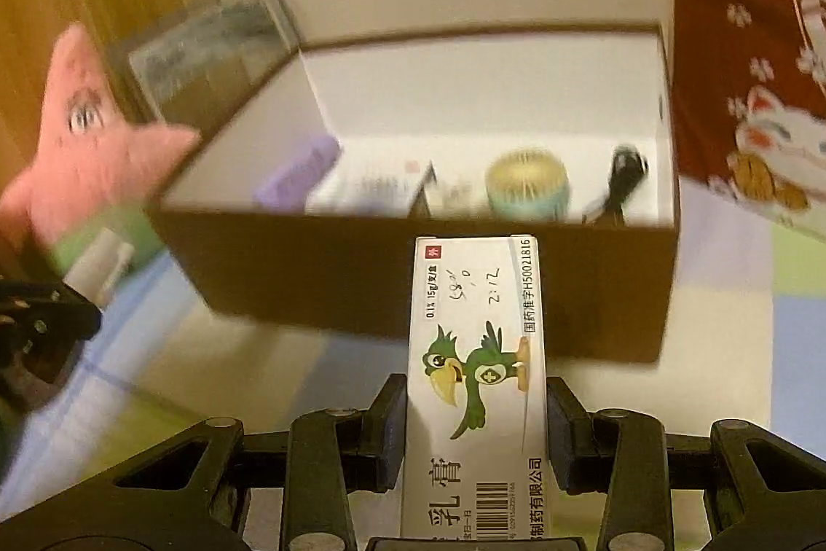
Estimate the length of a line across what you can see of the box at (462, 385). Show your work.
Actual size ≈ 3.5 cm
Edges: (408, 384), (546, 389)
Size in the image = √((546 - 408)² + (389 - 384)²) = 138 px
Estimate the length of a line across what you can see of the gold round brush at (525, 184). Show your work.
Actual size ≈ 6.3 cm
Edges: (485, 184), (569, 184)
Size in the image = 569 - 485 = 84 px
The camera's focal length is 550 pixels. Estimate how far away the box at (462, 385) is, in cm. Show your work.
Depth = focal length × actual size / size in the image = 550 × 3.5 / 138 = 13.9 cm
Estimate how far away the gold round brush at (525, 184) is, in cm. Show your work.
Depth = focal length × actual size / size in the image = 550 × 6.3 / 84 = 41.2 cm
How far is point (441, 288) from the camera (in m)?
0.15
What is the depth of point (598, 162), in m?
0.47
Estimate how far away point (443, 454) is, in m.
0.13
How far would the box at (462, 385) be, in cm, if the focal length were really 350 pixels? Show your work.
Depth = focal length × actual size / size in the image = 350 × 3.5 / 138 = 8.9 cm
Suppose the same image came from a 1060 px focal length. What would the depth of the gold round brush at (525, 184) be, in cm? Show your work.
Depth = focal length × actual size / size in the image = 1060 × 6.3 / 84 = 79.5 cm
